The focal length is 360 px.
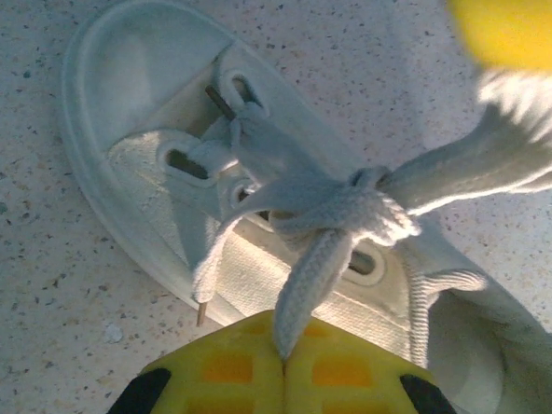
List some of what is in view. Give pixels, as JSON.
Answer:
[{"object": "laces", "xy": [317, 212]}]

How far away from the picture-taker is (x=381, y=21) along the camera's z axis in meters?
0.229

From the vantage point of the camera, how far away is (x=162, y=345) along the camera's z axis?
162mm

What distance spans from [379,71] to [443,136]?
0.057 meters

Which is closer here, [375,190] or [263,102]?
[375,190]

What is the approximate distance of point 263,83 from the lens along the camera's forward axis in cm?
14.3

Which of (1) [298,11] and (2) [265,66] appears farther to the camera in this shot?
(1) [298,11]

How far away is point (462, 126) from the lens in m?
0.231

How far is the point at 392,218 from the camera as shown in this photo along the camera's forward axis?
0.272 feet

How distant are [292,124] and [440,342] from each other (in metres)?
0.099

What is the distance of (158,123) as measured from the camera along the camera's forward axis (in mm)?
130

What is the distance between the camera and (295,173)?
0.372 feet

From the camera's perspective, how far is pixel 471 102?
9.32 inches

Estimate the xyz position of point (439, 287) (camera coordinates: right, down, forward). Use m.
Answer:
(0.051, 0.025, 0.112)

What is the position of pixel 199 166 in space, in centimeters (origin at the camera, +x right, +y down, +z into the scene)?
(-2.7, -1.4, 12.9)

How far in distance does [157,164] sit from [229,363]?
0.268ft

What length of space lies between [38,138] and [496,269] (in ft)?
0.841

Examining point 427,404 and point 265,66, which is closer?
point 427,404
